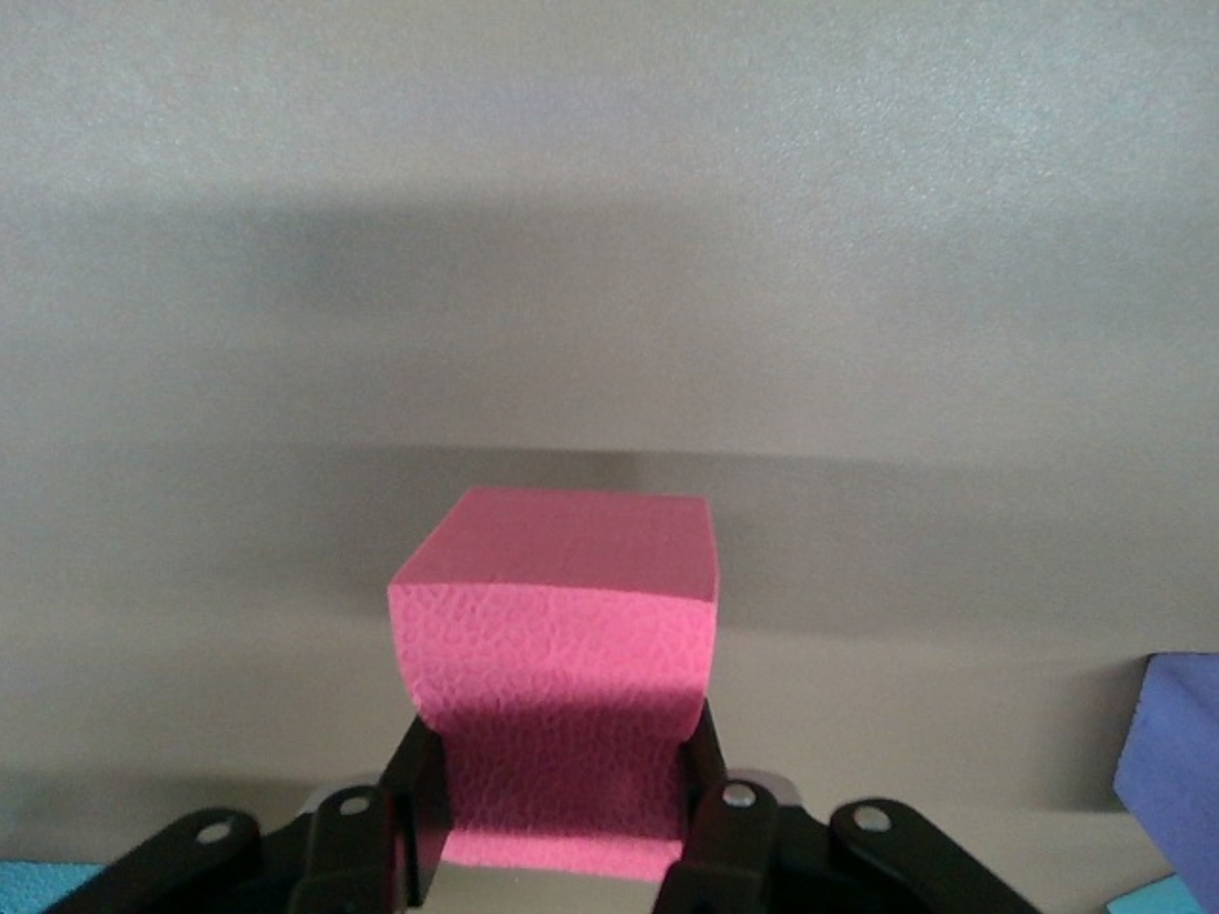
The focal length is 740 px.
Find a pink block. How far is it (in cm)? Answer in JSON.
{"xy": [553, 614], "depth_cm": 12.5}
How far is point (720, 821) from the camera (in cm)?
10.8
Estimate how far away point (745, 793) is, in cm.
11.5
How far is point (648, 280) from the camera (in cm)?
21.2
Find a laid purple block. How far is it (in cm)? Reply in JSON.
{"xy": [1166, 785], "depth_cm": 23.8}
